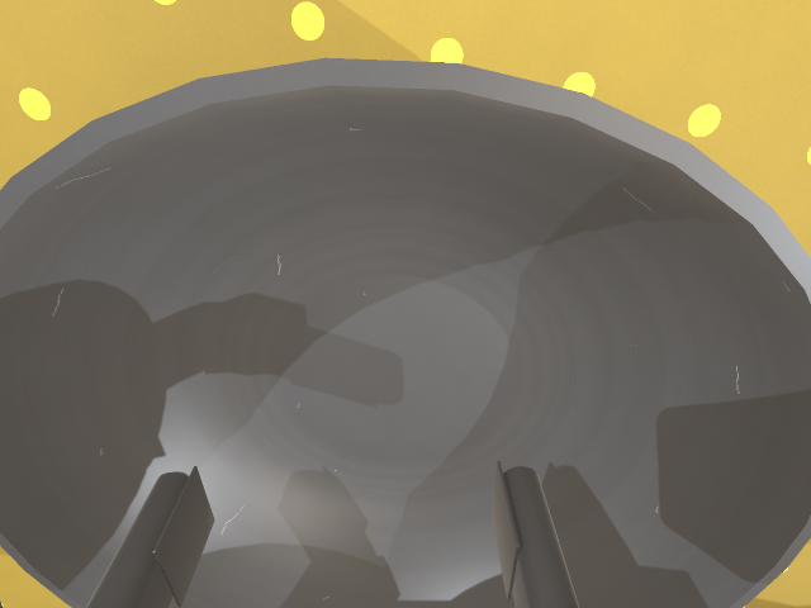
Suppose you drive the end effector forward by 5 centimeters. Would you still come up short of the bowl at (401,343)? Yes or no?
No

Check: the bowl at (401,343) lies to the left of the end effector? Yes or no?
No

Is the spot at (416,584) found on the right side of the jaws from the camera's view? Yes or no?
Yes

